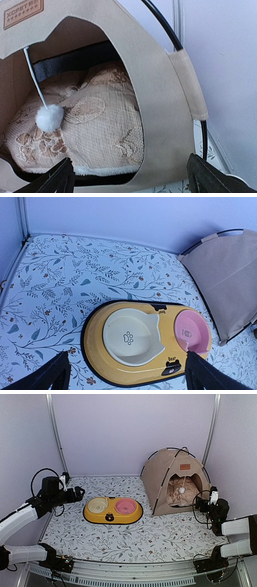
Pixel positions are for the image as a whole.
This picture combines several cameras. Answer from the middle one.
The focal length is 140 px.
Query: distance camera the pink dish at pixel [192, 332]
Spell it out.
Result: Thirty-five centimetres.
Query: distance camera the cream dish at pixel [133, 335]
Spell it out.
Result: Thirty centimetres.
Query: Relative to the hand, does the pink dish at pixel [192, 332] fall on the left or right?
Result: Right.
